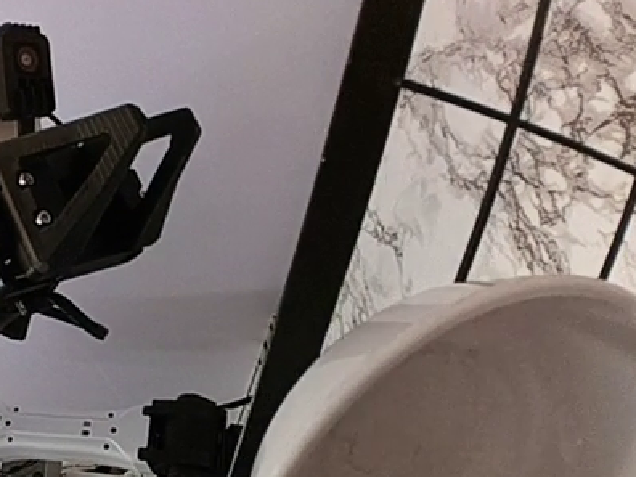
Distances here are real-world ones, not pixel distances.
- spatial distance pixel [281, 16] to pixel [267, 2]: 0.02 metres.
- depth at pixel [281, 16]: 0.60 metres.
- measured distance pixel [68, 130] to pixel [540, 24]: 0.27 metres.
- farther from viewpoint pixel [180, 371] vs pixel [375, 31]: Pixel [180, 371].
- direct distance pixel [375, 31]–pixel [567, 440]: 0.12 metres.
